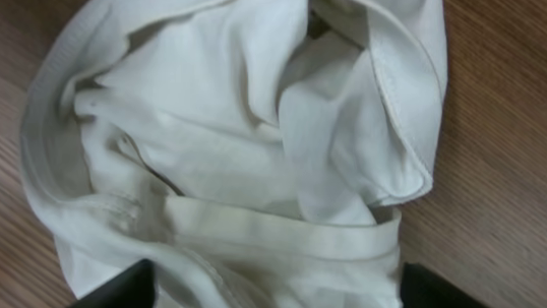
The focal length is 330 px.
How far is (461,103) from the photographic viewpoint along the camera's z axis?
0.186 m

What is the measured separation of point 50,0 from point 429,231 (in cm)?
27.8

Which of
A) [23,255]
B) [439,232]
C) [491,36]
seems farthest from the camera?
[23,255]

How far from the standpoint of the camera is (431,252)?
20.3 cm

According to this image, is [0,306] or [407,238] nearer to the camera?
[407,238]

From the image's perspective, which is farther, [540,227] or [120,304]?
[540,227]

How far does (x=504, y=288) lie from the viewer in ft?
0.656

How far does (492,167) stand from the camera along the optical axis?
18.9 cm

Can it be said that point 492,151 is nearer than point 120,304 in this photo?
No

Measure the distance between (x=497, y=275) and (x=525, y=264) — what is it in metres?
0.017

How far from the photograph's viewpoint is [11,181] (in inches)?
9.38

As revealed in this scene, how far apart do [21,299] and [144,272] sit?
0.244m

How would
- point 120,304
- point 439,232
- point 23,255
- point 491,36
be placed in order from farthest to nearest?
point 23,255
point 439,232
point 491,36
point 120,304

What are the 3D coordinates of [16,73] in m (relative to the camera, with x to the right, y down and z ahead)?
(-0.170, -0.053, 0.223)

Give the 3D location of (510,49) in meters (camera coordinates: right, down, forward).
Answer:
(0.132, -0.058, 0.177)

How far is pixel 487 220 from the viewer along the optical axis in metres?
0.195

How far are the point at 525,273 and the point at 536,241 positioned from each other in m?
0.022

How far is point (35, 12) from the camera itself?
21.4 centimetres

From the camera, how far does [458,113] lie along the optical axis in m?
0.187

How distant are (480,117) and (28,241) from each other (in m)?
0.316

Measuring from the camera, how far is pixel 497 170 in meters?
0.189

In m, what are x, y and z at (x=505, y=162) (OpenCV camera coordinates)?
(0.136, 0.005, 0.187)

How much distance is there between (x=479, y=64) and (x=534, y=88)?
3.4cm
